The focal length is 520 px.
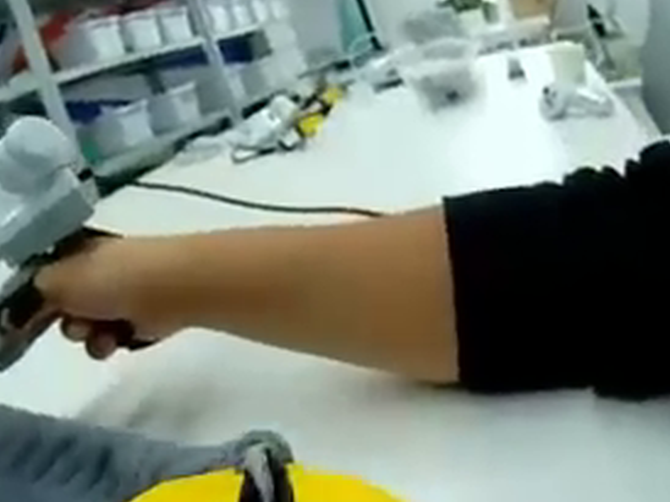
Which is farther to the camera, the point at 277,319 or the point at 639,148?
the point at 639,148

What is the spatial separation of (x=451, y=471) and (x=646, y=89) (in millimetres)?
1217

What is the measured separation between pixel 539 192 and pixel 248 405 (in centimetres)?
21.8

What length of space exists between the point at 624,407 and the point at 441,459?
0.10 m

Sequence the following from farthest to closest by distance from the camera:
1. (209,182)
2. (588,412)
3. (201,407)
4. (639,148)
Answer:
1. (209,182)
2. (639,148)
3. (201,407)
4. (588,412)

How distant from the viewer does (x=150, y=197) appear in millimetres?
1083

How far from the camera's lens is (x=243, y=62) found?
4.56 metres

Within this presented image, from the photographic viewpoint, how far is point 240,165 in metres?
1.09

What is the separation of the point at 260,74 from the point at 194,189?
3511mm

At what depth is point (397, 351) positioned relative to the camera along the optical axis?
27.0 cm

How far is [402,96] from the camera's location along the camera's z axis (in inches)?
53.03

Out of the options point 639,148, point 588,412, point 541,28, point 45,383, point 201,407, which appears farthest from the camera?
point 541,28

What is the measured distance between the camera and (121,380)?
1.266 ft

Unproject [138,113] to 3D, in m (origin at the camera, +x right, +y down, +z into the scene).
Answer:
(-1.184, -0.841, 2.924)

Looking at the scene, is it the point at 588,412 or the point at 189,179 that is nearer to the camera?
the point at 588,412

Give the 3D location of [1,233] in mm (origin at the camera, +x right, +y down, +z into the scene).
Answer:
(-185, -9, 247)

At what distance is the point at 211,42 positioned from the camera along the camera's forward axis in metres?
3.41

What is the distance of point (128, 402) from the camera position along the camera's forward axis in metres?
0.35

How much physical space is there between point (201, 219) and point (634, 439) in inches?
27.02

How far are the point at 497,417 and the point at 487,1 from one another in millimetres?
4305

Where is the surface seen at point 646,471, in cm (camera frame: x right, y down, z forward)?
(14.5, 9.8, 18.9)

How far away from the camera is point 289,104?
4.403ft

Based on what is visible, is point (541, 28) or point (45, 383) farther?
point (541, 28)
